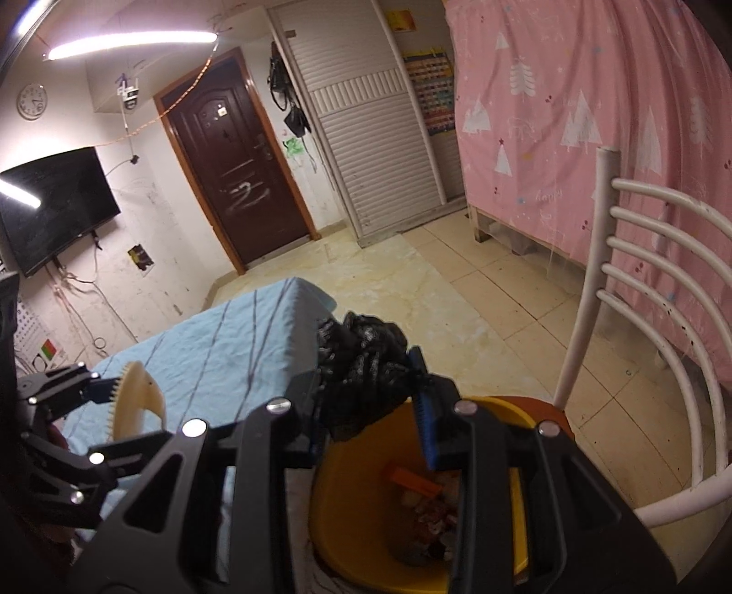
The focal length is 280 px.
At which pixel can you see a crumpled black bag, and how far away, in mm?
(362, 370), 92 mm

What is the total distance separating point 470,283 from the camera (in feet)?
4.634

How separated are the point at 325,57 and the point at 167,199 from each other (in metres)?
1.850

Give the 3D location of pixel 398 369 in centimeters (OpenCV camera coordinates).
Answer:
(0.9, 2.7, 9.2)

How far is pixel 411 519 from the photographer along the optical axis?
0.321 meters

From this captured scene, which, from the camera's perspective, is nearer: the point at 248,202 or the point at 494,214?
the point at 494,214

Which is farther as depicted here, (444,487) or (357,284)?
(357,284)

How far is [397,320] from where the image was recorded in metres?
1.375

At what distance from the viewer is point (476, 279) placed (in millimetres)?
1419

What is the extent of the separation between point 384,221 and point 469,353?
1.298m

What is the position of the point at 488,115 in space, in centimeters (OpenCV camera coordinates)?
(56.1, -82.6, 107.8)

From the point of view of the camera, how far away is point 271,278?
226.3 centimetres

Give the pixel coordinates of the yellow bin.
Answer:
[348, 539]

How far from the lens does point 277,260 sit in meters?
2.548

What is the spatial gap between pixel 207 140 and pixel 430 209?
207.0cm

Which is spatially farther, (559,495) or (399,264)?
(399,264)

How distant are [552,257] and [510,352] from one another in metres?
0.456

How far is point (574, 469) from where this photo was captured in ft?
0.155

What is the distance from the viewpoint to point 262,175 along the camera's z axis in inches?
89.36
